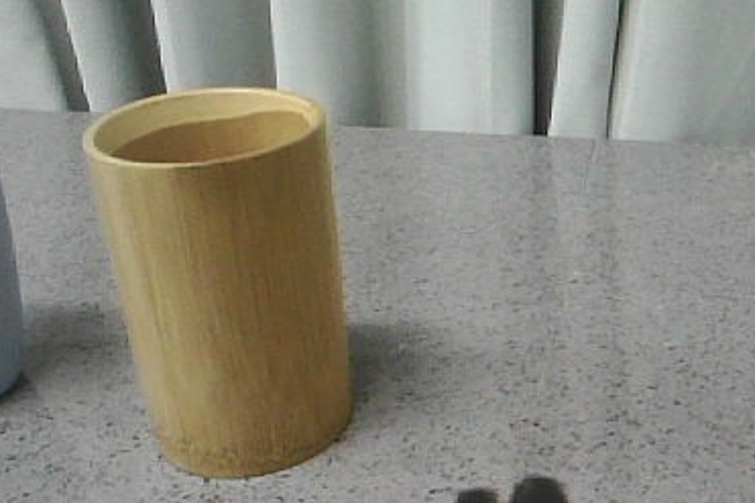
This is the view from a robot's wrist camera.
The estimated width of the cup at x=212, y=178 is 78 millimeters.
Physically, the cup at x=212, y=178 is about 148 millimeters in length.
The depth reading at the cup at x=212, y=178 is 321 millimeters.
